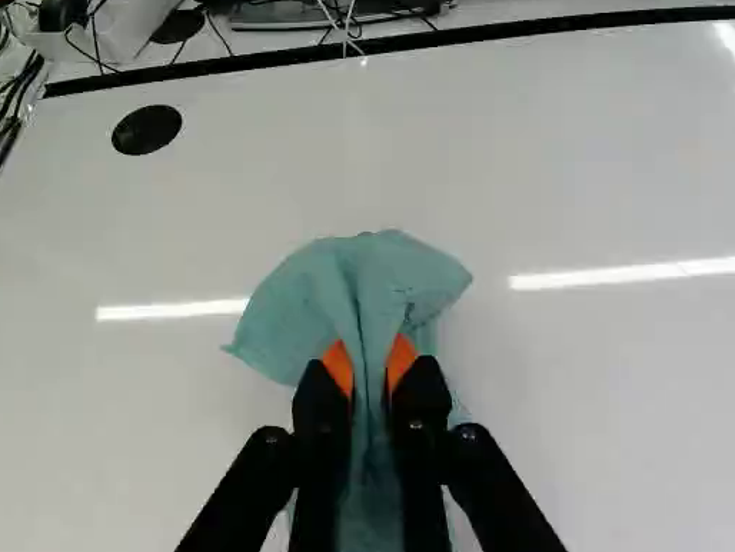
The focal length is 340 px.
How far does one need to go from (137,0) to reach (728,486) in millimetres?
839

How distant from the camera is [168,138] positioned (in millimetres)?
433

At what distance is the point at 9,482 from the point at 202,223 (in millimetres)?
263

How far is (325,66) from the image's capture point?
1.566 ft

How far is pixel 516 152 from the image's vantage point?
0.38 metres

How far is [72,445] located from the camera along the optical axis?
258 millimetres

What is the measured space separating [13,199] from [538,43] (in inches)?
27.01

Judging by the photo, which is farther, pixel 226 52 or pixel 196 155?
pixel 226 52

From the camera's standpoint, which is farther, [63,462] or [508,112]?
[508,112]

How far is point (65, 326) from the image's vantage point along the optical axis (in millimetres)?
307

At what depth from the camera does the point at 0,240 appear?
1.202ft

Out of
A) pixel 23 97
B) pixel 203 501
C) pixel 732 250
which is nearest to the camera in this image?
pixel 203 501

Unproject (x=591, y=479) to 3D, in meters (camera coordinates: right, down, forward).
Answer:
(0.158, 0.144, 0.231)

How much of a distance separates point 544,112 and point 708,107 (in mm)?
192

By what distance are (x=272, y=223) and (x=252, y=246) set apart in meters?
0.03

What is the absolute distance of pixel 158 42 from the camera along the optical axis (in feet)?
1.72

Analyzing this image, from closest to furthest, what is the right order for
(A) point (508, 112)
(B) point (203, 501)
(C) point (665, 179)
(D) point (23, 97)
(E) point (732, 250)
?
(B) point (203, 501) → (E) point (732, 250) → (C) point (665, 179) → (A) point (508, 112) → (D) point (23, 97)

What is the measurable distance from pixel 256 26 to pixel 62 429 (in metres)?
0.55

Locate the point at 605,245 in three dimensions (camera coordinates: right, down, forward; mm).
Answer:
(225, -29, 319)

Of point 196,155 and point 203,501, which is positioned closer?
point 203,501

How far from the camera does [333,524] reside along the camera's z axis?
0.305 ft

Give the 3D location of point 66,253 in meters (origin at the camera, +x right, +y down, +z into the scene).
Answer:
(-0.308, -0.022, 0.348)

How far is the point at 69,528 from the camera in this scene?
0.23 metres
